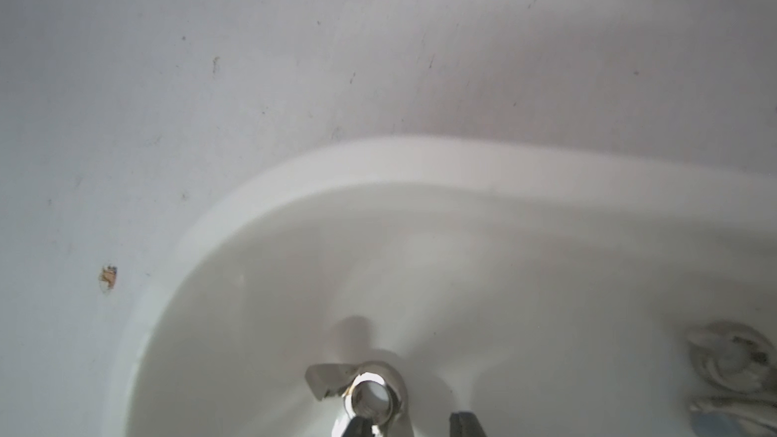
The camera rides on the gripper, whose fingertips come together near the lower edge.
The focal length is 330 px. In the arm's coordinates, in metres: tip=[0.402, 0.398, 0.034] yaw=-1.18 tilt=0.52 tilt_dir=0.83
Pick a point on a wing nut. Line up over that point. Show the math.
Wing nut: at (371, 397)
Where the gripper would land: (395, 411)
Gap right in the picture ≈ -0.007 m
Gap up in the picture ≈ 0.003 m
Picture right, in the arm's axes = (cos(yaw), sin(yaw)) = (cos(-1.18), sin(-1.18)) = (0.381, -0.925)
Picture up, in the arm's axes = (-sin(yaw), cos(yaw)) = (0.925, 0.381)
Move = gap right · picture right + gap up · picture up = -0.007 · (0.381, -0.925) + 0.003 · (0.925, 0.381) = (0.000, 0.008) m
New position = tip + move = (0.402, 0.398) + (0.000, 0.008) = (0.402, 0.406) m
Length of the move = √(0.000² + 0.008²) = 0.008 m
Already lined up (within 0.02 m)? 0.008 < 0.02, so yes
